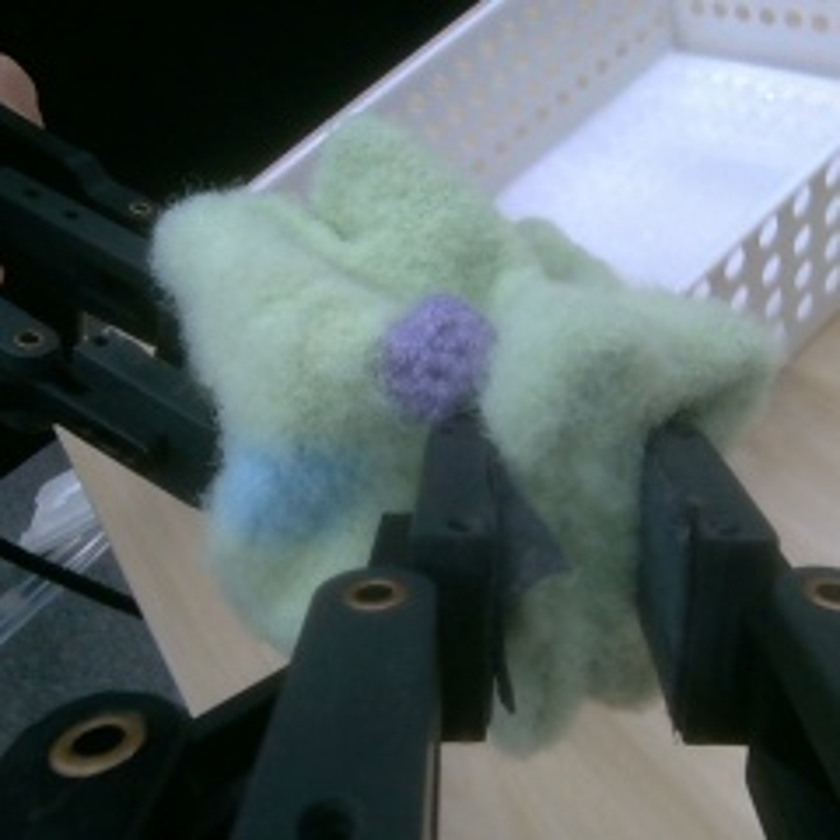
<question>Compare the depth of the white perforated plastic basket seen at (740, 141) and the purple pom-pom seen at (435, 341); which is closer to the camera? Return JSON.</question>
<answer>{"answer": "purple pom-pom"}</answer>
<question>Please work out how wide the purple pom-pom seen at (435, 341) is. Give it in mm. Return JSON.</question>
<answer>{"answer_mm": 14}</answer>
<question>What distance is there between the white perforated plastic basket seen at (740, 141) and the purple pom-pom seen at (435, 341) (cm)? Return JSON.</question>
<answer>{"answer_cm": 32.2}</answer>
